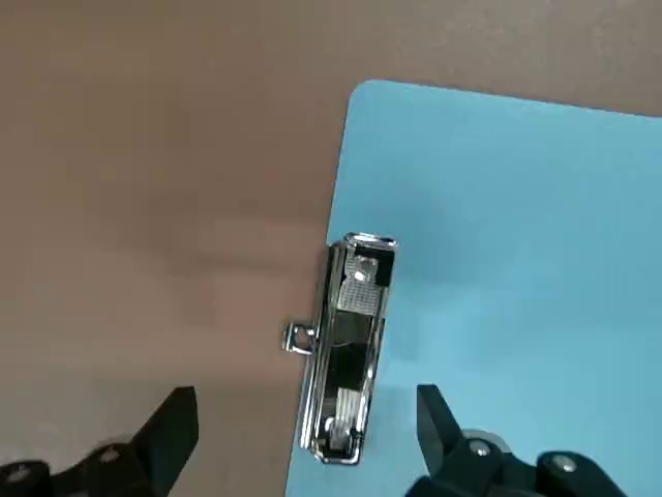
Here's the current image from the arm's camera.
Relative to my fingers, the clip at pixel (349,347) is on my right.
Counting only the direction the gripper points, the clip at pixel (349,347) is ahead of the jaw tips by 10 millimeters.
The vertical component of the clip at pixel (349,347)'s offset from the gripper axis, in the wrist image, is 14 millimeters up.
